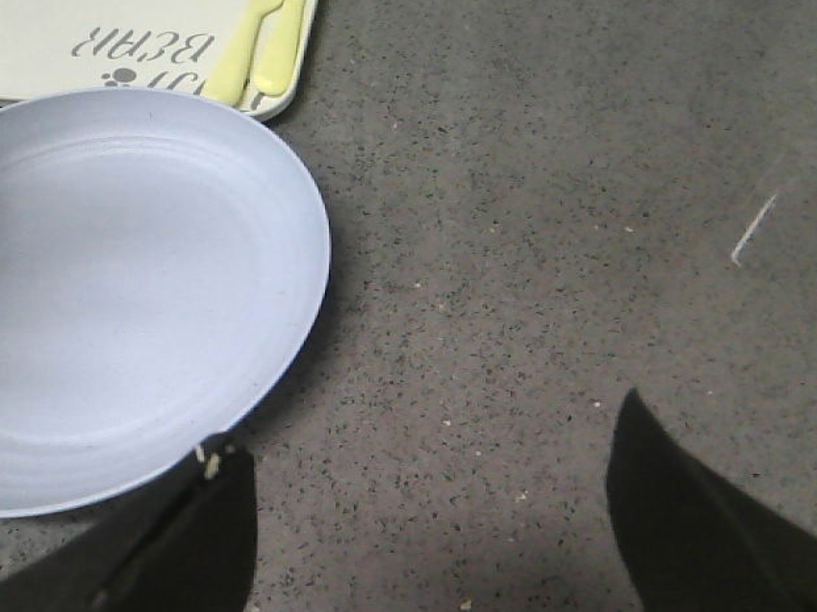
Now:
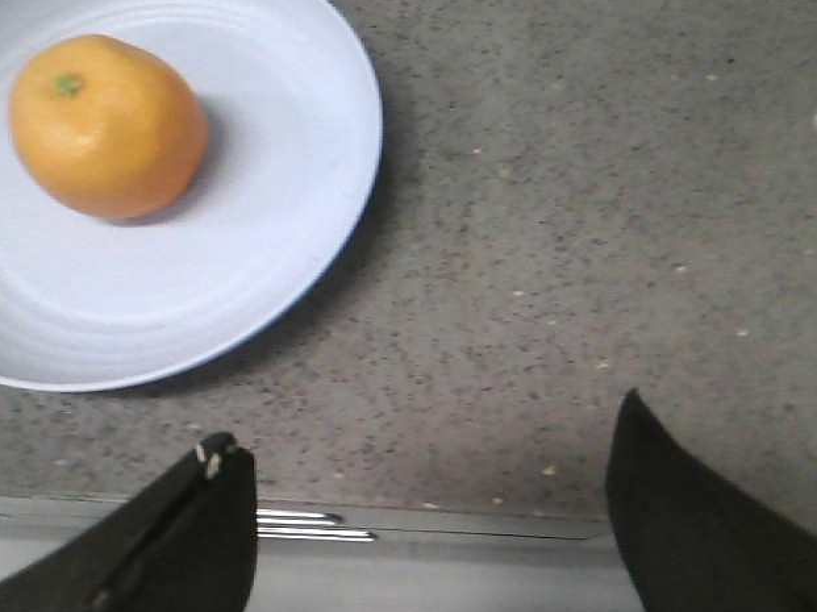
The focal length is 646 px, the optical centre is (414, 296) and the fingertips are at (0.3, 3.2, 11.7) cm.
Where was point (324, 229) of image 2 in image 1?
[266, 355]
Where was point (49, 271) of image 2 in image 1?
out of view
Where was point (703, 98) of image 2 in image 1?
[620, 247]
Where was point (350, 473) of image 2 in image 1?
[267, 607]
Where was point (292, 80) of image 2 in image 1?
[249, 212]
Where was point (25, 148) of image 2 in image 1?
out of view
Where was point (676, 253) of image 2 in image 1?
[593, 389]
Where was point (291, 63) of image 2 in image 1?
[249, 197]
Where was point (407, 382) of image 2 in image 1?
[333, 511]
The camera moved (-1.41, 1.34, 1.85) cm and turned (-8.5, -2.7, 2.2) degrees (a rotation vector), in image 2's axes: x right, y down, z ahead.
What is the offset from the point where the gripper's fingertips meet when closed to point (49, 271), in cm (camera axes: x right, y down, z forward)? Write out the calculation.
In image 1: out of view, so can't triangulate
Depth by eye ≈ 28.9 cm
Right of the camera ≈ -16.1 cm
Down from the camera ≈ -1.1 cm
Offset = (right, down, depth) − fingertips = (-16.1, -1.1, 28.9) − (0.3, 3.2, 11.7) = (-16.4, -4.3, 17.2) cm
If I closed now, would that point be between the fingertips? no
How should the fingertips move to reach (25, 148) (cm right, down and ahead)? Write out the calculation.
In image 1: out of view, so can't triangulate
Depth by eye ≈ 25.2 cm
Right of the camera ≈ -15.0 cm
Down from the camera ≈ -5.7 cm
Offset = (right, down, depth) − fingertips = (-15.0, -5.7, 25.2) − (0.3, 3.2, 11.7) = (-15.3, -8.9, 13.5) cm
If I closed now, would that point be between the fingertips? no
